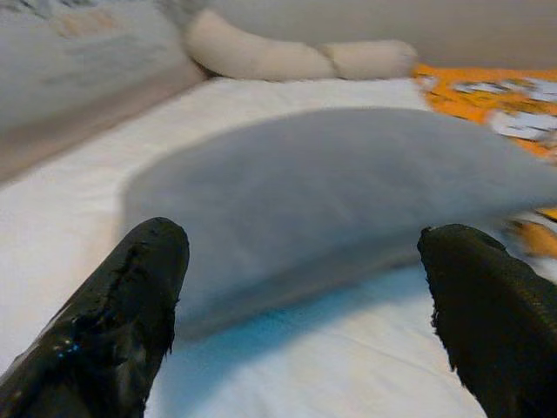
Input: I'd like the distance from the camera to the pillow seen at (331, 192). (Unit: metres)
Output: Depth: 0.258 m.
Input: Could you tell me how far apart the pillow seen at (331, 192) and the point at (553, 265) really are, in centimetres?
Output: The distance is about 26.2 cm.
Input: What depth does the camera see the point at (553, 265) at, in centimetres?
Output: Looks like 35.0 cm.
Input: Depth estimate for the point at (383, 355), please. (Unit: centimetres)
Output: It's about 29.0 cm away.
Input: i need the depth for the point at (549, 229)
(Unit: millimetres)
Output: Somewhere near 393 mm.
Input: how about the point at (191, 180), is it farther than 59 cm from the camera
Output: No
